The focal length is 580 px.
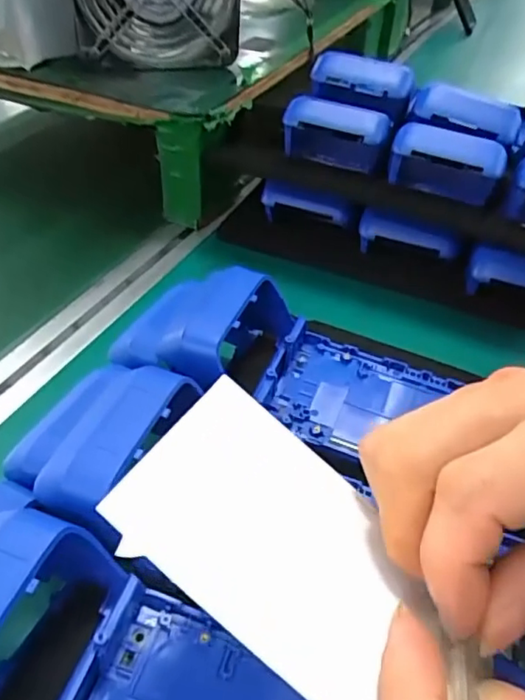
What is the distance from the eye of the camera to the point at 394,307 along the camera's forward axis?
471mm

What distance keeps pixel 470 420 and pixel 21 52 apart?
0.535m

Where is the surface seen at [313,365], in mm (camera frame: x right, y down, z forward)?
(31, 9, 355)

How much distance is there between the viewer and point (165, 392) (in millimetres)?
274

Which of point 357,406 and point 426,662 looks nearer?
point 426,662

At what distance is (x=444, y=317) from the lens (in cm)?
46.3

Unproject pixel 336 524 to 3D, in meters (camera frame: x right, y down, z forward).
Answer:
(0.024, 0.056, 0.189)

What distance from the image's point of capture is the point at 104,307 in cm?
45.1

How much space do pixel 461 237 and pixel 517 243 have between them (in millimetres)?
40

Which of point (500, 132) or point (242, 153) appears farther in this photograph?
point (242, 153)

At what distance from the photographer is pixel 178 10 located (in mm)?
504

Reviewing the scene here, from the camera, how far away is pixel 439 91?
42.6 cm

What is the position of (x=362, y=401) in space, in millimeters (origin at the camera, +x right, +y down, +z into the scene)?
(58, 30, 336)

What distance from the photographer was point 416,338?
1.493 feet

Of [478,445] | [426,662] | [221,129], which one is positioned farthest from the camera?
[221,129]

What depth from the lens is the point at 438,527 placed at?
0.158m

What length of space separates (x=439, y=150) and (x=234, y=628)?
0.362 meters

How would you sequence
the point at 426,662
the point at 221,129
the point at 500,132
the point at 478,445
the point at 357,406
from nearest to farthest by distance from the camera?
the point at 426,662
the point at 478,445
the point at 357,406
the point at 500,132
the point at 221,129

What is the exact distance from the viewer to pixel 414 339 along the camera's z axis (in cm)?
45.5

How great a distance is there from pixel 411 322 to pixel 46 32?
408 mm

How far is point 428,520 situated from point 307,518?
0.039m

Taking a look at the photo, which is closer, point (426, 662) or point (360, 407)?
point (426, 662)
